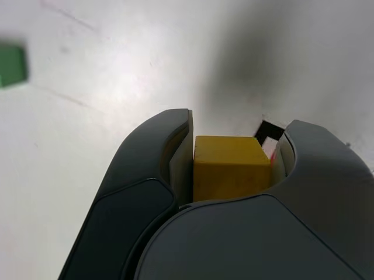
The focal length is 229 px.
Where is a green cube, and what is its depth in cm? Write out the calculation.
Pixel: (11, 65)
Edges: (14, 41), (14, 84)
Span in pixels = 84 − 41 = 43 px
True span ≈ 4.8 cm
Distance = focal length × true span / span in pixels = 229 × 4.8 / 43 = 25.6 cm
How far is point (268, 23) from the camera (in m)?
0.25
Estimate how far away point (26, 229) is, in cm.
35.6
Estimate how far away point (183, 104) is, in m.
0.28
